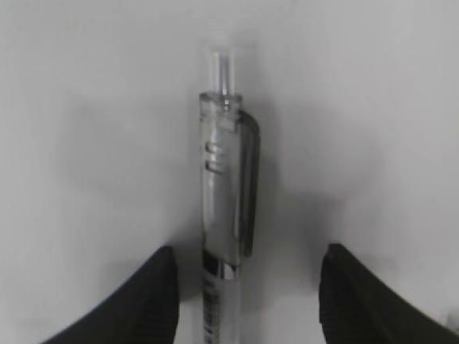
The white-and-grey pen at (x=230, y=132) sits 4.3 cm from the gripper's fingertips.
